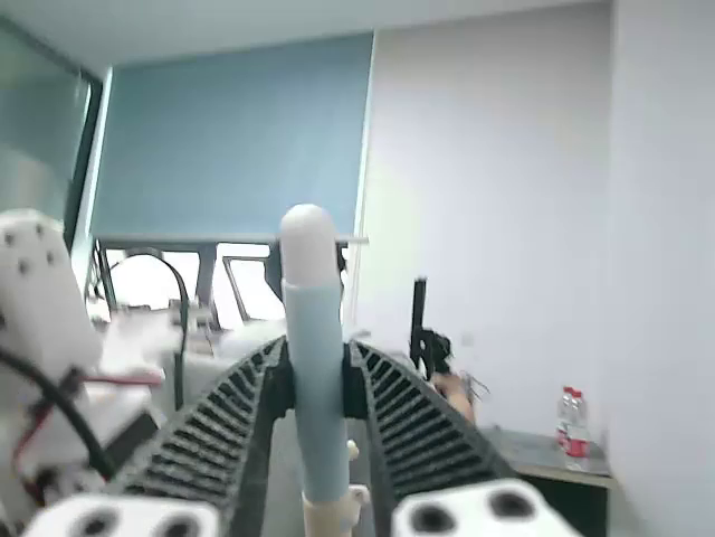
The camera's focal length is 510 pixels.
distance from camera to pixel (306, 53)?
Close to 2.3 meters.
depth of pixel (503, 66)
Roughly 2.0 meters.
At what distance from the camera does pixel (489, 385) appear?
Pixel (489, 385) sits about 1.8 meters away.
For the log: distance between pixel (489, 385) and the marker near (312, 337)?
1.8 meters or so.
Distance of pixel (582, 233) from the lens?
I'd say 1.8 meters.
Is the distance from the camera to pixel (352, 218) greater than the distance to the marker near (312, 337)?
Yes
